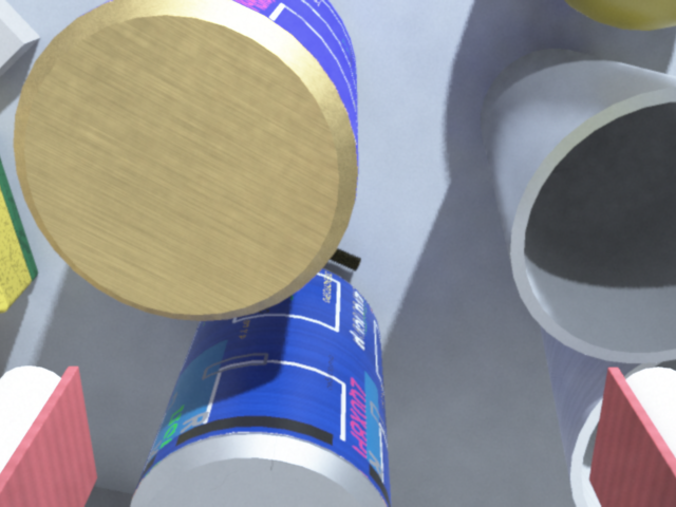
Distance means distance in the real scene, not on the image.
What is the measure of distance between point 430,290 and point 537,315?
4.65 inches

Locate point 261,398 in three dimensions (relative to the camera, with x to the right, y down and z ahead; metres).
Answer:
(-0.021, 0.040, 0.198)

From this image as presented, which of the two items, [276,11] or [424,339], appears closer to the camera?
[276,11]

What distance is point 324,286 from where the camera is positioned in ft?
0.869

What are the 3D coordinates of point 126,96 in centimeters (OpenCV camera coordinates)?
(-4.2, -3.1, 14.4)

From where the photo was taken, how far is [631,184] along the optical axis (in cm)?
22.8

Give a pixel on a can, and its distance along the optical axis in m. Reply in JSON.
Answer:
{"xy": [193, 150], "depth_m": 0.149}

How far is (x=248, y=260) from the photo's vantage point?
0.522 feet

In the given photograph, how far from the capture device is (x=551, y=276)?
19.4 centimetres

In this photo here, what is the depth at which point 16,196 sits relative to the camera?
272mm

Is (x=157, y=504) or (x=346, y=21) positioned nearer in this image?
(x=157, y=504)

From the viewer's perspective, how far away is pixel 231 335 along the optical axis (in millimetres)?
233

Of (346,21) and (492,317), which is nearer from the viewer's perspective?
(346,21)

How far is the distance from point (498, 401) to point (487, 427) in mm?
14

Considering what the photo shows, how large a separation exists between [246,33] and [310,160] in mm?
28

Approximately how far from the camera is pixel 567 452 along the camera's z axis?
0.660 feet

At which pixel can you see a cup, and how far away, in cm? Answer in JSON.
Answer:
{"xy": [636, 204], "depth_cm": 22.1}

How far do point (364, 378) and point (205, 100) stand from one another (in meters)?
0.118

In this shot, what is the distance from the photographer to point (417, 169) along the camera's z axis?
26.5cm
